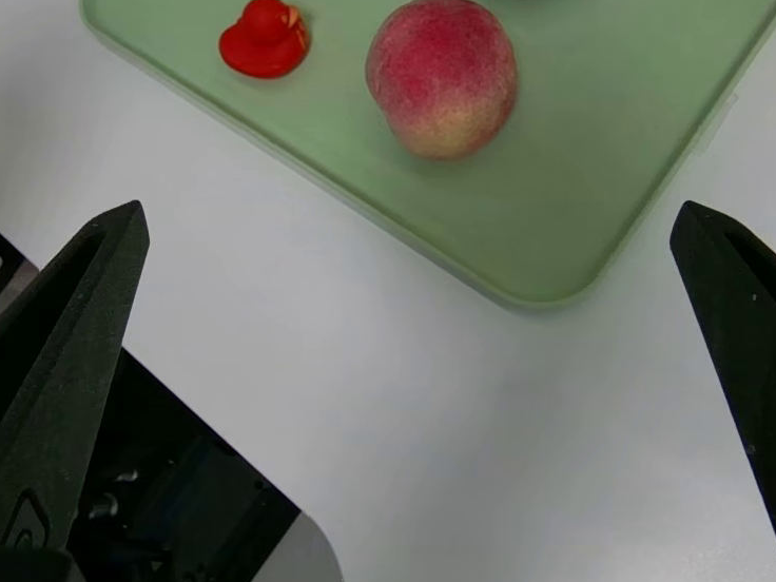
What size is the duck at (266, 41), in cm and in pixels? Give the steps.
True size ≈ 4.7 cm
Endpoints: (241, 72), (295, 7)
Apparent size = sqrt((295 - 241)^2 + (72 - 7)^2) = 85 px
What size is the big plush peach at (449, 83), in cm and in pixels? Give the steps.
True size ≈ 7.4 cm
Endpoints: (405, 4), (484, 144)
Apparent size = sqrt((484 - 405)^2 + (144 - 4)^2) = 161 px
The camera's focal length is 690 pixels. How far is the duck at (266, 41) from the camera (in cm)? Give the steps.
Depth = focal length * true size / apparent size = 690 * 4.7 / 85 = 38.2 cm
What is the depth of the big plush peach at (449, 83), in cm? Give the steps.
Depth = focal length * true size / apparent size = 690 * 7.4 / 161 = 31.7 cm
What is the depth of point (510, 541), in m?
0.308
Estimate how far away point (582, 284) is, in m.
0.324
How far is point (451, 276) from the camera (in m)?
0.344
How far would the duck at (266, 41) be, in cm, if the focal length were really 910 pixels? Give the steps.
Depth = focal length * true size / apparent size = 910 * 4.7 / 85 = 50.3 cm
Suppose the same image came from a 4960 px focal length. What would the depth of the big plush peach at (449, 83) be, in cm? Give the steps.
Depth = focal length * true size / apparent size = 4960 * 7.4 / 161 = 228.0 cm
